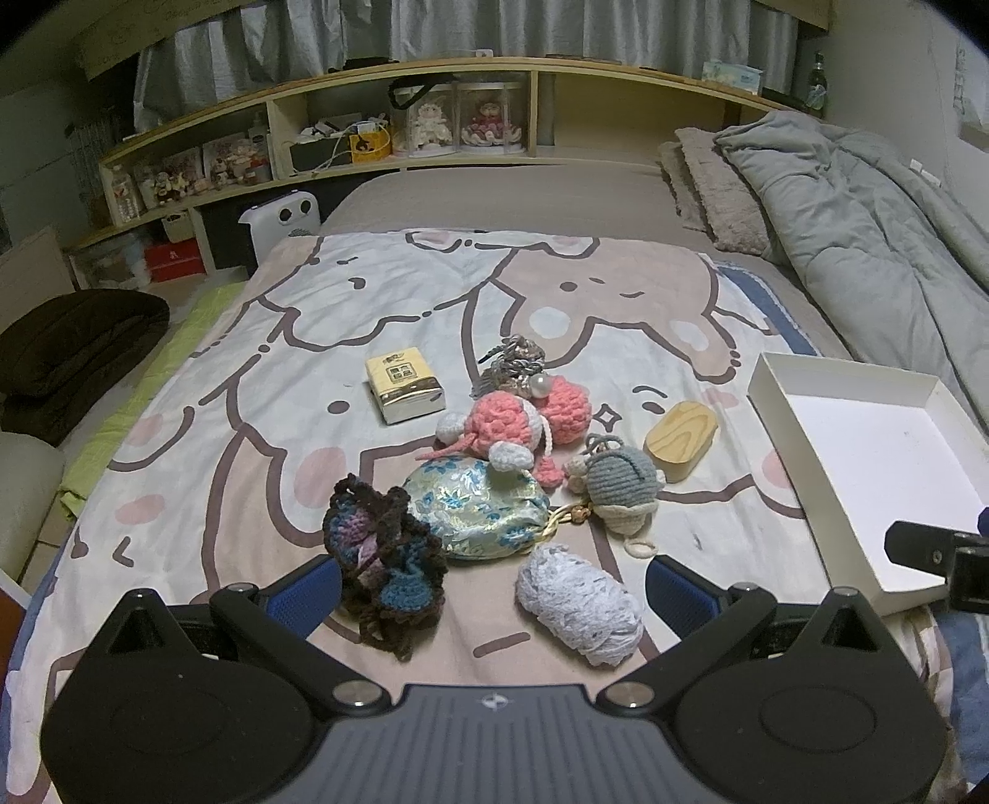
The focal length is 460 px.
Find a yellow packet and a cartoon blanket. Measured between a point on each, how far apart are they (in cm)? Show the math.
Yellow packet: pixel (405, 384), depth ≈ 38.7 cm
Cartoon blanket: pixel (260, 396), depth ≈ 40.0 cm
Offset in the image plane ≈ 14.8 cm
Depth offset = 40.0 − 38.7 = 1.3 cm
Distance = √(offset in the image plane² + depth offset²) = √(14.8² + 1.3²) = 14.9 cm
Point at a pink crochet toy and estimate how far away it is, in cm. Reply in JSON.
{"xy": [513, 424], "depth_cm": 31.5}
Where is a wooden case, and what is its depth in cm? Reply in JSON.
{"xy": [680, 440], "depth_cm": 35.7}
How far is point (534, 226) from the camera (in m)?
0.750
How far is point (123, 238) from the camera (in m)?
1.097
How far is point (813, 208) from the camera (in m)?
0.593
